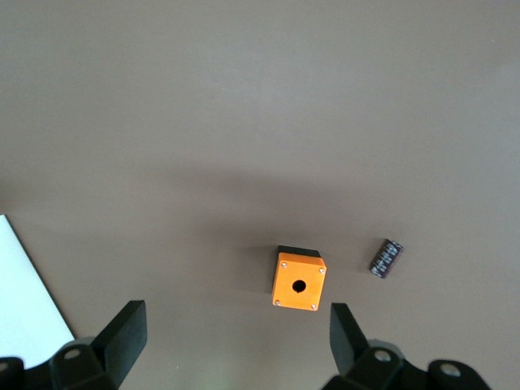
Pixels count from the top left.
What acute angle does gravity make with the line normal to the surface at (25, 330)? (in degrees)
83 deg

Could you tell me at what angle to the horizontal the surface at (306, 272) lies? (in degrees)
2 deg

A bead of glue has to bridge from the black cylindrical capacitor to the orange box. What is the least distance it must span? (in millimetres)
90 millimeters

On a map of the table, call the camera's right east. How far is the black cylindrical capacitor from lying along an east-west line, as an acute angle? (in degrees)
61 deg

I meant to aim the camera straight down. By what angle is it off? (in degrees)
13 deg

